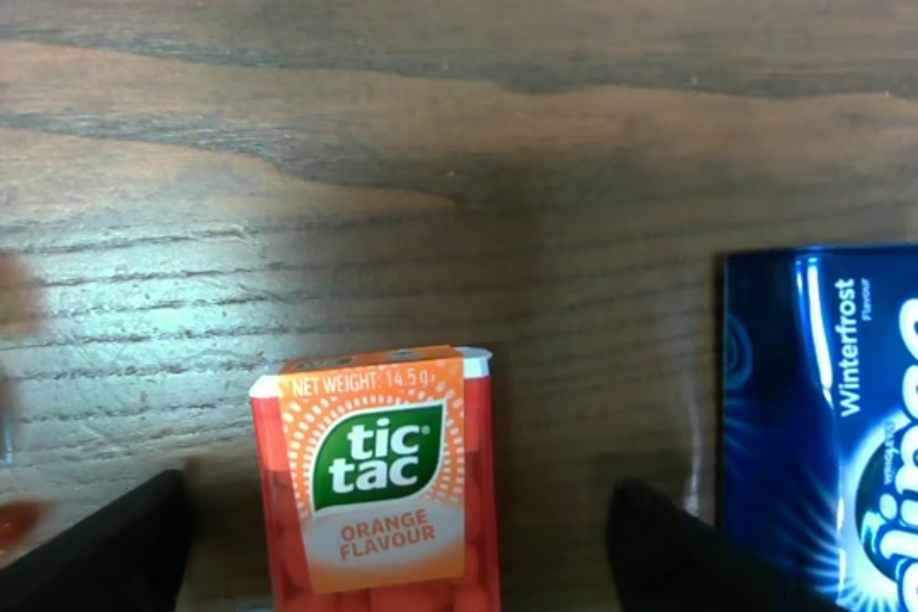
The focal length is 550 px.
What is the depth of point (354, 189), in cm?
10.3
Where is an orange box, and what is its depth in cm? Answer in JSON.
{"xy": [374, 449], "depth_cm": 8.5}
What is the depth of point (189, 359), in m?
0.100
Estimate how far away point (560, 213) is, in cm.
10.7
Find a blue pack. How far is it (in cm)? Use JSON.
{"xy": [832, 434], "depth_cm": 8.4}
